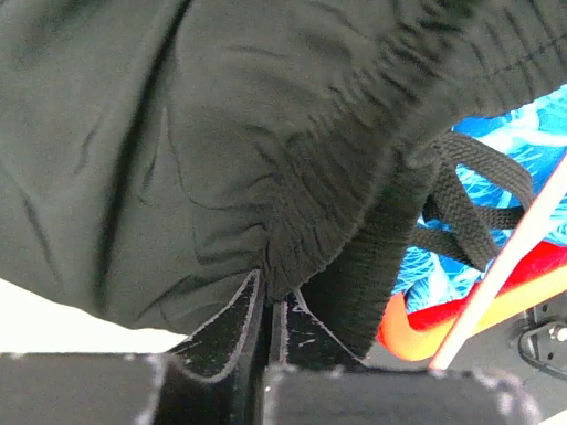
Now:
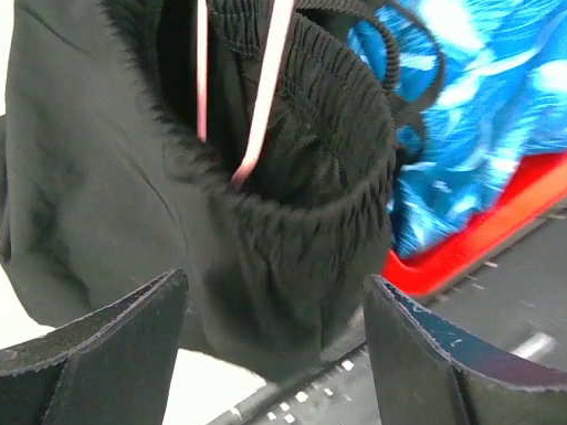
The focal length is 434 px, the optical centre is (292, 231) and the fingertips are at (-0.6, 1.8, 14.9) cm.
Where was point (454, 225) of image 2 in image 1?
[459, 291]
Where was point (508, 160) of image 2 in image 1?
[526, 241]
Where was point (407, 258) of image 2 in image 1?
[412, 317]
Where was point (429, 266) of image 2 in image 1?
[432, 332]
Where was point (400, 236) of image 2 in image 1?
[413, 292]
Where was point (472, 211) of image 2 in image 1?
[476, 280]
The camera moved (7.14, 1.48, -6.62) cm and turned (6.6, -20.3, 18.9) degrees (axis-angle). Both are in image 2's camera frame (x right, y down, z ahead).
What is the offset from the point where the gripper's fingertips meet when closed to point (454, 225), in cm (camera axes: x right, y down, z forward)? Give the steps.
Match in image 1: (459, 291)
Lens distortion: small
Without the rotation = (459, 291) rotated by (-6.6, 20.3, -18.9) degrees = (701, 261)
Shift in x = 701 - 454 = 247 px
Pixels from centre = 701 - 292 = 409 px
Depth = (focal length · move right - pixels from centre · move ahead) / shift = (434 · 7.14 - 409 · (-6.62)) / 247 = (3098.76 - (-2707.58)) / 247 = 5806.34 / 247 = 23.5 cm
Right of the camera = (x - centre x) · depth / focal length = (454 - 292) · 23.5 / 434 = 8.8 cm
Down from the camera = (y - centre y) · depth / focal length = (225 - 231) · 23.5 / 434 = -0.3 cm
Offset = (right, down, depth) - fingertips = (8.8, -0.3, 23.5) - (-0.6, 1.8, 14.9) = (9.4, -2.1, 8.6) cm
Would closing now pinch that exact spot? no
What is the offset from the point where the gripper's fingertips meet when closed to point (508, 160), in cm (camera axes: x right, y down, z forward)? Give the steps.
Match in image 1: (526, 241)
Lens distortion: small
Without the rotation = (526, 241) rotated by (-6.6, 20.3, -18.9) degrees = (776, 170)
Shift in x = 776 - 508 = 268 px
Pixels from centre = 776 - 292 = 484 px
Depth = (focal length · move right - pixels from centre · move ahead) / shift = (434 · 7.14 - 484 · (-6.62)) / 268 = (3098.76 - (-3204.08)) / 268 = 6302.84 / 268 = 23.5 cm
Right of the camera = (x - centre x) · depth / focal length = (508 - 292) · 23.5 / 434 = 11.7 cm
Down from the camera = (y - centre y) · depth / focal length = (160 - 231) · 23.5 / 434 = -3.8 cm
Offset = (right, down, depth) - fingertips = (11.7, -3.8, 23.5) - (-0.6, 1.8, 14.9) = (12.3, -5.6, 8.6) cm
Would closing now pinch that exact spot? no
